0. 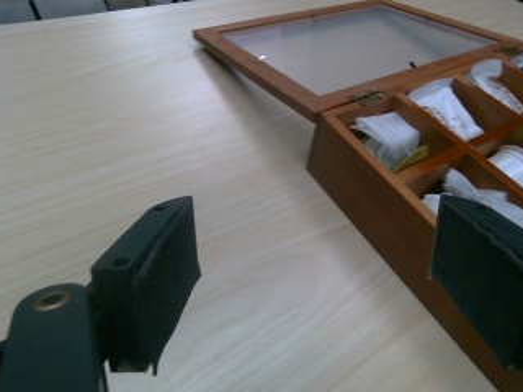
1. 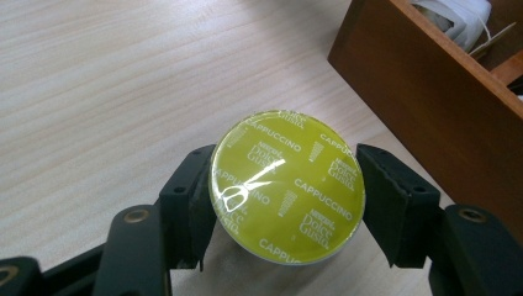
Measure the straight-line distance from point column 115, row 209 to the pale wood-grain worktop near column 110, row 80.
Around 2.7 inches.
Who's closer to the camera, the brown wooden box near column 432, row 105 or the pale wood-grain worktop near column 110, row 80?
The brown wooden box is closer to the camera.
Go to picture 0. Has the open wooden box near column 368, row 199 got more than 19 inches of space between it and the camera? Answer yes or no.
No
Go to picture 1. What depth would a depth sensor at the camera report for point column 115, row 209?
4.5 inches.
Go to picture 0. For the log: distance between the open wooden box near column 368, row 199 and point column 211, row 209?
Roughly 3.9 inches in a straight line.
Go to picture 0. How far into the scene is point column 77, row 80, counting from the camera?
The depth is 11.9 inches.
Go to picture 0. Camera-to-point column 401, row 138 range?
The depth is 8.5 inches.
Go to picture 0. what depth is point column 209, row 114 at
Close to 11.4 inches.
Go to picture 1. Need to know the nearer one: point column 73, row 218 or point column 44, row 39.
Closer: point column 73, row 218
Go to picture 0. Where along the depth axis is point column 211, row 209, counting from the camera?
That's 9.0 inches.
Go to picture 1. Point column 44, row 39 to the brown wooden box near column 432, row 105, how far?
Just about 7.9 inches.
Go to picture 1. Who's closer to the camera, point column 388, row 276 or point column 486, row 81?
It's point column 486, row 81.
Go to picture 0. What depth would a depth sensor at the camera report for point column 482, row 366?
Close to 6.9 inches.
